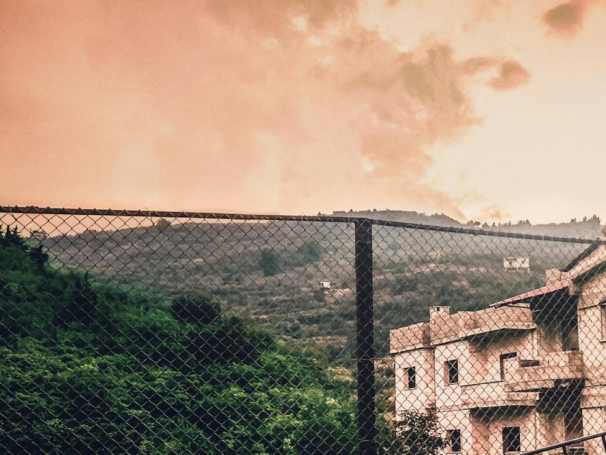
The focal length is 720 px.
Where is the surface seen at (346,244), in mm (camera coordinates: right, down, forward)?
(323, 132, 5210)

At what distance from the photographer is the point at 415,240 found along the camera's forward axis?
6099 millimetres

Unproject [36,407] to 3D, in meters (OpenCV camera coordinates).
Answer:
(-10.11, 7.03, 29.10)

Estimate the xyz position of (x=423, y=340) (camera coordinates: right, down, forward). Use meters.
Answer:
(6.71, 6.29, 38.92)

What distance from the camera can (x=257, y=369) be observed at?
4010 centimetres

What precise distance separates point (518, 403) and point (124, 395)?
1827 cm

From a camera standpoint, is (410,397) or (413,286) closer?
(410,397)

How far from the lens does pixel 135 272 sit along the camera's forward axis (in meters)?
5.09

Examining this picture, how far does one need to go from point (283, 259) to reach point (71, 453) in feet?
120

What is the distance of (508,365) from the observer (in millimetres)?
32673

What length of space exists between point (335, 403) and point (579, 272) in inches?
638

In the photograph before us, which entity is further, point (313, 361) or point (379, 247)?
point (313, 361)

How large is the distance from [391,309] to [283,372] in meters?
10.7

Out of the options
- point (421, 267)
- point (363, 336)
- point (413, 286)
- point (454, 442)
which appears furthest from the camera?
point (421, 267)

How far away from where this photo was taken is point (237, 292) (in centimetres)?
4338

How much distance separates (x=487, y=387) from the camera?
3280 centimetres

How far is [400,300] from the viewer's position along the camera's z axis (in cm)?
5324

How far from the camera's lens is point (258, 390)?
126 ft

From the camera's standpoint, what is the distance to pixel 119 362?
1460 inches

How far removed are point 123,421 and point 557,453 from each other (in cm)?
1929

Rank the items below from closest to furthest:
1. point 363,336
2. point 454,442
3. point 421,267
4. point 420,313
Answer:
1. point 363,336
2. point 454,442
3. point 420,313
4. point 421,267

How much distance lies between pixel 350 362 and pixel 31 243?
19.3 metres

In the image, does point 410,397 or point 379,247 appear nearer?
point 379,247
